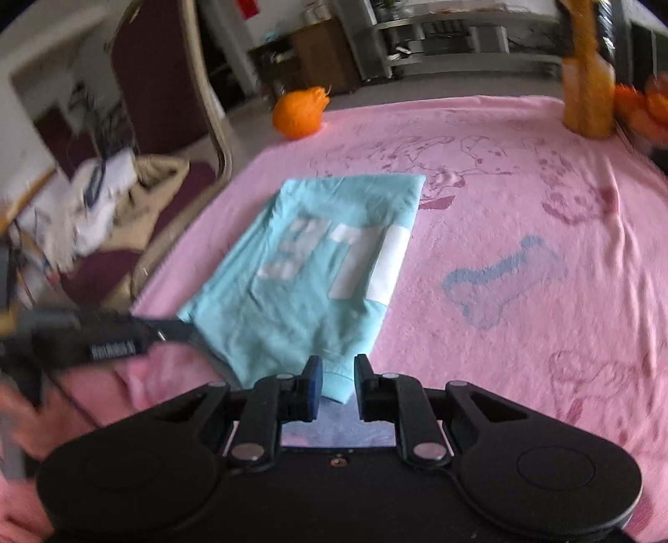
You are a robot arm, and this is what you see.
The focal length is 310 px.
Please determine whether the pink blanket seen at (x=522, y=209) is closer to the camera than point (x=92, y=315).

No.

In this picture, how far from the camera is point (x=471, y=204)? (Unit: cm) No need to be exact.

Estimated at 30 cm.

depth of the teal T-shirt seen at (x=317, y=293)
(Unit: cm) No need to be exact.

About 28 cm from the camera.

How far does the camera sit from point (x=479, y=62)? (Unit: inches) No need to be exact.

Somewhere near 64 in.

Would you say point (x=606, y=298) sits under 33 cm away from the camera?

Yes.

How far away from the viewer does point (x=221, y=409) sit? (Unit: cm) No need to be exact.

Roughly 8 cm from the viewpoint.

